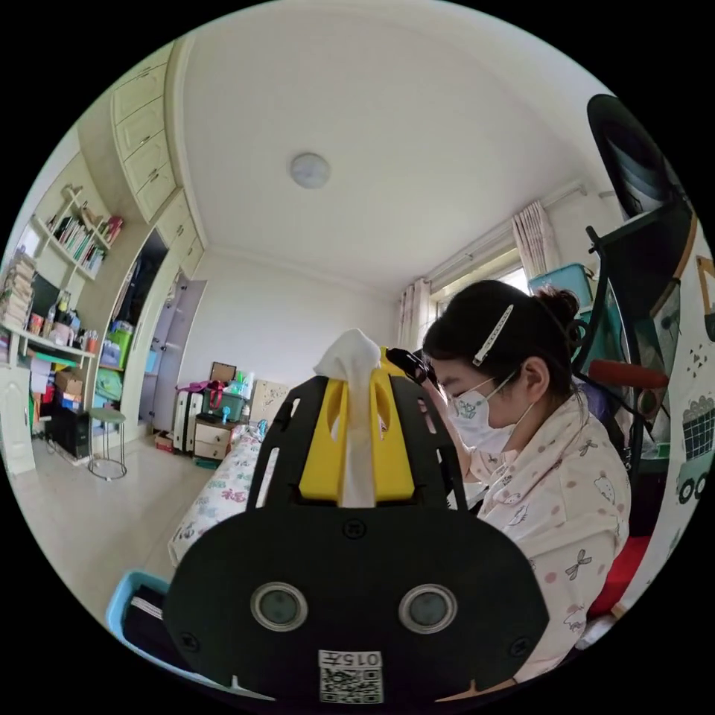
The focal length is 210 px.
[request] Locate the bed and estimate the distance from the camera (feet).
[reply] column 224, row 491, 2.8 ft
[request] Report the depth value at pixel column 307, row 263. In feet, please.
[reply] 11.8 ft
